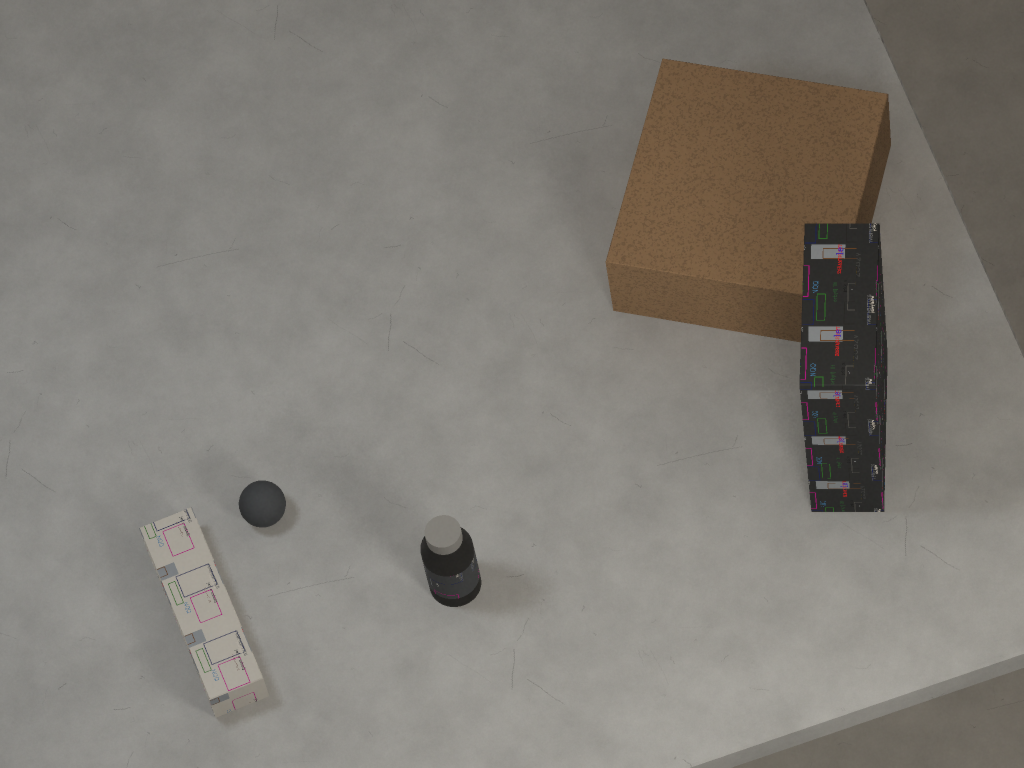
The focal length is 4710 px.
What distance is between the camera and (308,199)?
413.5 cm

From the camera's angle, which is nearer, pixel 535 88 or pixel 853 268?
pixel 853 268

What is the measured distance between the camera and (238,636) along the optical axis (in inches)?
153.15

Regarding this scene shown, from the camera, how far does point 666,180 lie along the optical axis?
4010mm

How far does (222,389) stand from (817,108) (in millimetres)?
565

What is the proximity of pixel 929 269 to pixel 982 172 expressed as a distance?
1090mm

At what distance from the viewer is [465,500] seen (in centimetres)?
397.2

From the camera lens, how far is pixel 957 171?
16.774ft

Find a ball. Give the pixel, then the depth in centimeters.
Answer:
[262,503], 394.7 centimeters

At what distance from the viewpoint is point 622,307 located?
403.9 centimetres

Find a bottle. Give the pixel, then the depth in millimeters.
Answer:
(450, 562), 3862 millimeters

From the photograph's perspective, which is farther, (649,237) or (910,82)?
(910,82)

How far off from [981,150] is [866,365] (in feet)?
4.637

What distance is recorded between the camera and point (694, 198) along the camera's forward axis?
3.998 meters

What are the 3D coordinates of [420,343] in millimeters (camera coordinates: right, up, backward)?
(-79, 35, -4052)

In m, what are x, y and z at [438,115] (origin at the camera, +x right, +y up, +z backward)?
(-0.065, 0.237, -4.165)

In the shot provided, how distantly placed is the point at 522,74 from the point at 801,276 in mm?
375

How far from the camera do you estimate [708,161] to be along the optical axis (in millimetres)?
4015
